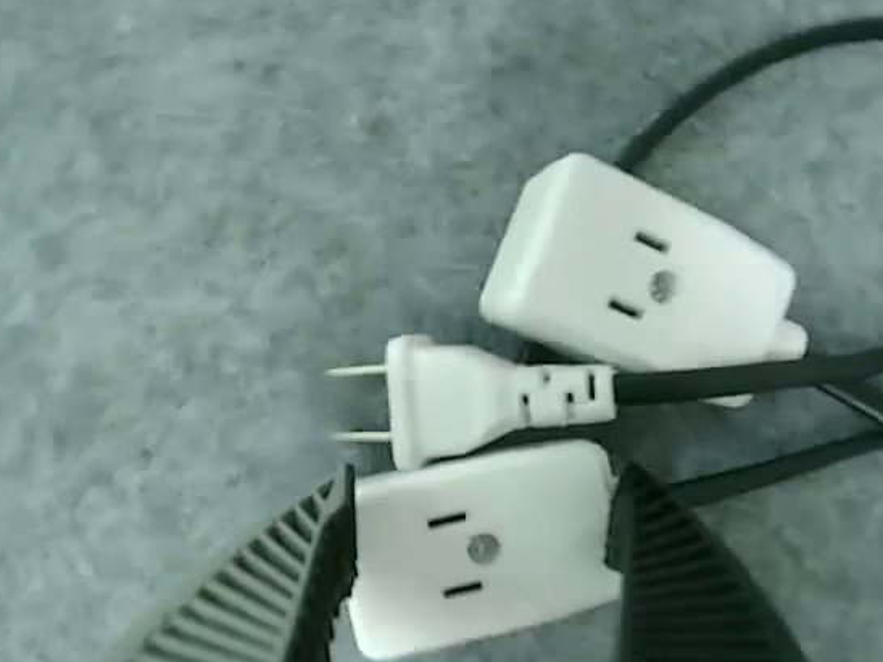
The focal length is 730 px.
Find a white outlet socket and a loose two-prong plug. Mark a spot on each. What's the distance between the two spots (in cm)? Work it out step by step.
White outlet socket: at (472, 567), depth ≈ 12.3 cm
Loose two-prong plug: at (456, 400), depth ≈ 12.6 cm
Offset in the image plane ≈ 2.8 cm
Depth offset = 12.6 - 12.3 = 0.3 cm
Straight-line distance = √(offset in the image plane² + depth offset²) = √(2.8² + 0.3²) = 2.8 cm
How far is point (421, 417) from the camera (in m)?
0.128
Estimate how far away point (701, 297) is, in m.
0.124
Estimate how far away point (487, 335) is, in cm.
14.6
